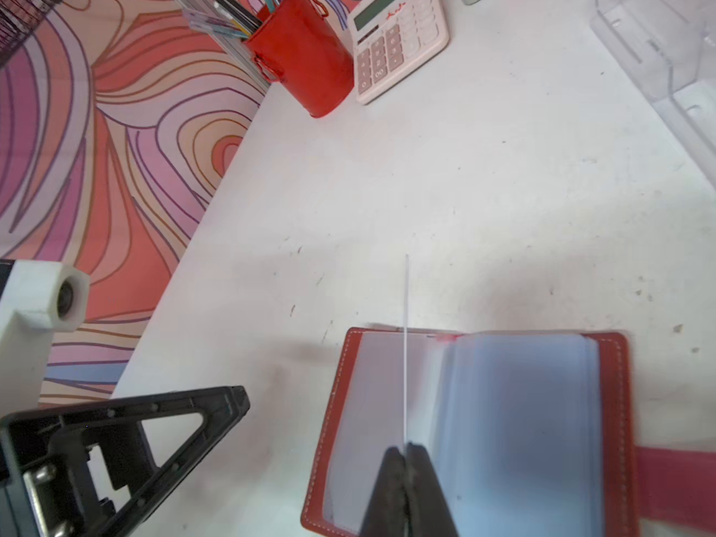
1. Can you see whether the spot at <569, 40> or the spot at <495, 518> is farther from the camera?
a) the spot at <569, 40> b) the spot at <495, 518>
a) the spot at <569, 40>
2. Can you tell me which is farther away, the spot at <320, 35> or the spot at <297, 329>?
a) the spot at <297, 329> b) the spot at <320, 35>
b) the spot at <320, 35>
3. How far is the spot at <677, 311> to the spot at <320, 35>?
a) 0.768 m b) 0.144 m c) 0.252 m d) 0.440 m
d) 0.440 m
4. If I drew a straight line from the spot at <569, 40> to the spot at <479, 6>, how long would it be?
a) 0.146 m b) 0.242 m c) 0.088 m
a) 0.146 m
